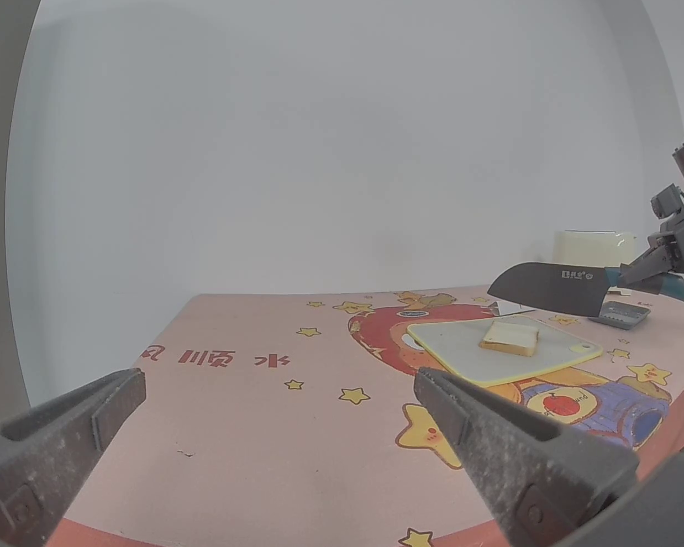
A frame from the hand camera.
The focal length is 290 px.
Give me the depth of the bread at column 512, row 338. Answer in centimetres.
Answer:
About 40.4 centimeters from the camera.
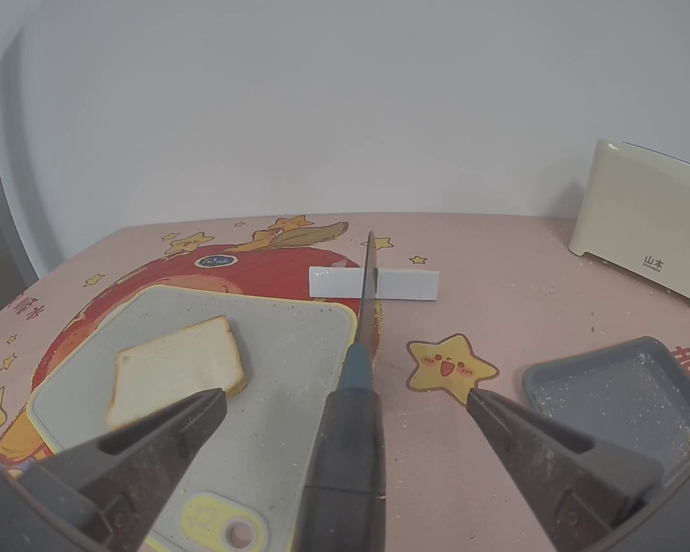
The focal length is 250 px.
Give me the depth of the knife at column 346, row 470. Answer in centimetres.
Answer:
About 6.2 centimeters from the camera.
